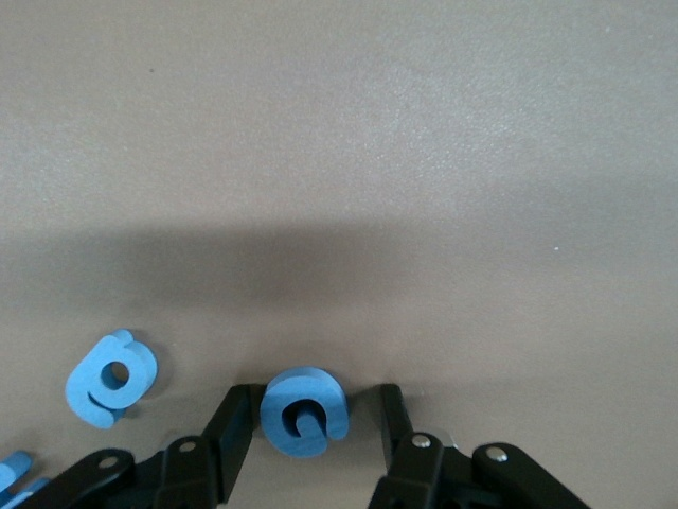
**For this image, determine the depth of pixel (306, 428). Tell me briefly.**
Looks like 5.7 in.

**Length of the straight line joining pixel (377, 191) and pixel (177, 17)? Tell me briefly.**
It's about 3.4 in.

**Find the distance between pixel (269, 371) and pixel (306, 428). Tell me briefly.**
Straight line: 0.9 in.

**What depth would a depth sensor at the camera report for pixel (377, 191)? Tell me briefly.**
Maybe 5.5 in.

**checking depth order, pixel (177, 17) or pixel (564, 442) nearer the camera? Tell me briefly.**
Pixel (177, 17).

